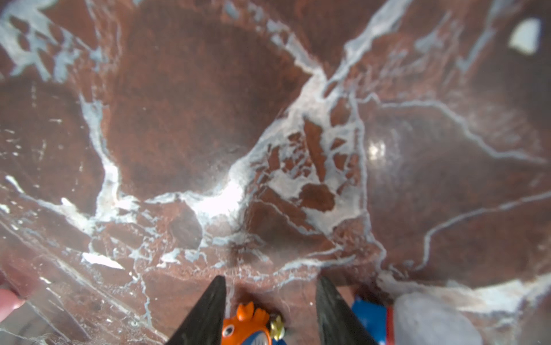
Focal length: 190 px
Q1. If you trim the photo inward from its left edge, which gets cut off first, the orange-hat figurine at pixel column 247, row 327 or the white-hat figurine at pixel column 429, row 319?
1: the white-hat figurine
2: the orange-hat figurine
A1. 2

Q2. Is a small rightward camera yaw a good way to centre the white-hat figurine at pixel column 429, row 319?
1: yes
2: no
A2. 1

